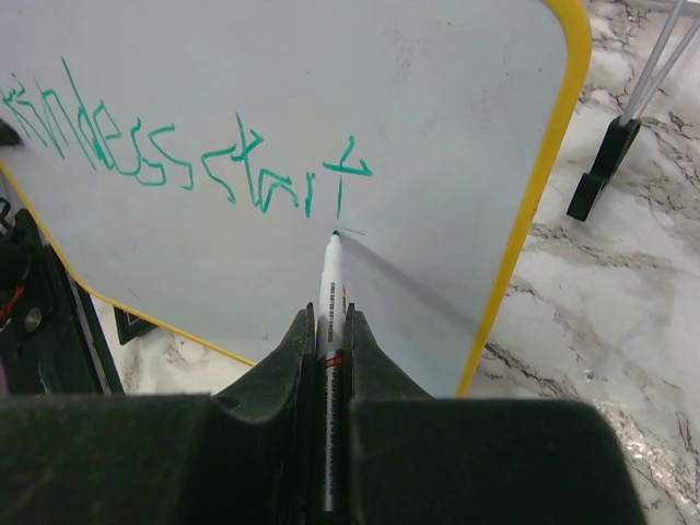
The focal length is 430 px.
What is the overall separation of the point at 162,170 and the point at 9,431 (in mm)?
217

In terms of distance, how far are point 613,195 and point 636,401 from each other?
5.38 inches

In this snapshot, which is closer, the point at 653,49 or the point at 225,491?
the point at 225,491

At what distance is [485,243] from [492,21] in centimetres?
8.0

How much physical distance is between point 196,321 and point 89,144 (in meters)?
0.14

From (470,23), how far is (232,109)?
0.10 meters

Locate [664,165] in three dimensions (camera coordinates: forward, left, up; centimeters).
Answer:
(28.6, -21.0, 6.7)

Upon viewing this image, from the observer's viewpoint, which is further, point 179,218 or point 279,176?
point 179,218

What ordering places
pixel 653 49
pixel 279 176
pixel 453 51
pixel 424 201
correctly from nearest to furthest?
pixel 453 51
pixel 424 201
pixel 279 176
pixel 653 49

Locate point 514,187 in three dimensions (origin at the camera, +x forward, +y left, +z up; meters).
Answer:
(0.150, -0.057, 0.027)

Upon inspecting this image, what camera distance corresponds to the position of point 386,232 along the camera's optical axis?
18.9cm

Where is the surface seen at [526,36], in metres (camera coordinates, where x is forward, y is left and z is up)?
(0.120, -0.049, 0.064)

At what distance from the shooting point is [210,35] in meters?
0.16

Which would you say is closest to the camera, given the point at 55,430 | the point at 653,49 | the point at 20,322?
the point at 55,430

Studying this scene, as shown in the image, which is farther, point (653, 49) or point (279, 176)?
point (653, 49)

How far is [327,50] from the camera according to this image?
148 mm

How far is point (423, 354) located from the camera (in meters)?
0.23

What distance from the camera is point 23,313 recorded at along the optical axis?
1.769 ft

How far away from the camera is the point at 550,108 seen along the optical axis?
12.8 centimetres

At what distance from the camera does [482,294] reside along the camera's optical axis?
18.9 cm

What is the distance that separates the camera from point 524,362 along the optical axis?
0.29 m

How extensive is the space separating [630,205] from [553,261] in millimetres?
62

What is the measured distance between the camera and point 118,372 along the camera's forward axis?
0.45 m
